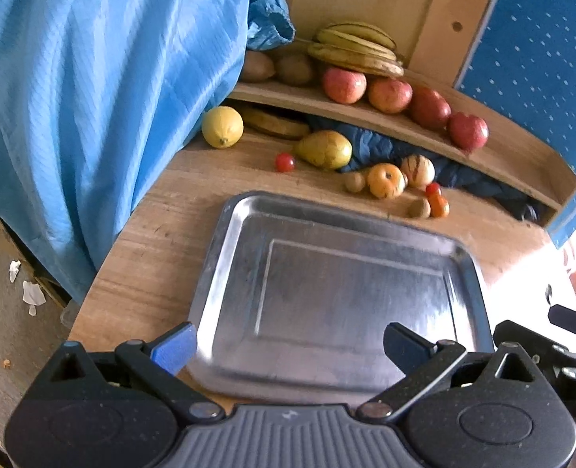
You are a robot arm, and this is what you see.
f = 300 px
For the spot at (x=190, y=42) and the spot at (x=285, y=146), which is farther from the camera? Farther: the spot at (x=285, y=146)
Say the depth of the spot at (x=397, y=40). About 14.6 in from the camera.
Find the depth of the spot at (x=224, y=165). Looks like 13.8 in.
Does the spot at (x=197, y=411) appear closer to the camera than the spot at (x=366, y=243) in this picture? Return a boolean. True
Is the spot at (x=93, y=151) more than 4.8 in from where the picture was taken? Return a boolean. True
